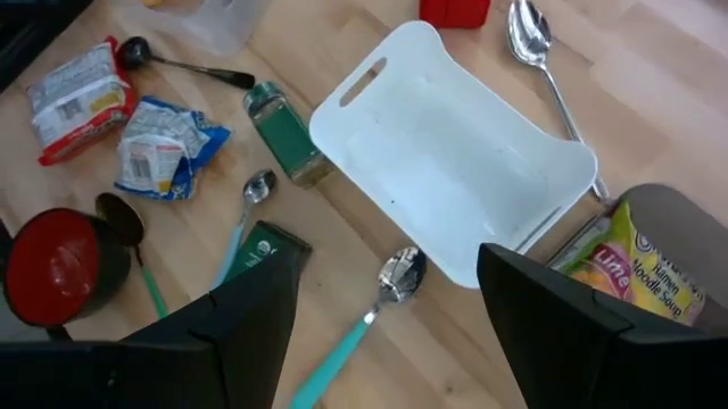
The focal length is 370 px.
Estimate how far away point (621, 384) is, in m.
0.061
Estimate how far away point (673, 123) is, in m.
0.329
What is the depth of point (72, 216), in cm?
36.3
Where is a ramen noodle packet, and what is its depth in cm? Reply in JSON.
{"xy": [618, 265], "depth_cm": 24.5}
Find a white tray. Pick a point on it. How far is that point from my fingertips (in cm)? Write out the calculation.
Where the fingertips would meet: at (398, 265), depth ≈ 10.9 cm
White tray: at (469, 176), depth ≈ 35.3 cm
Forward = object depth − fingertip depth = 35.3 − 10.9 = 24.4 cm
Right of the fingertips ≈ 9.1 cm
Down from the fingertips ≈ -4.3 cm
Straight-line distance = √(forward² + right² + down²) = √(24.4² + 9.1² + (-4.3)²) = 26.4 cm
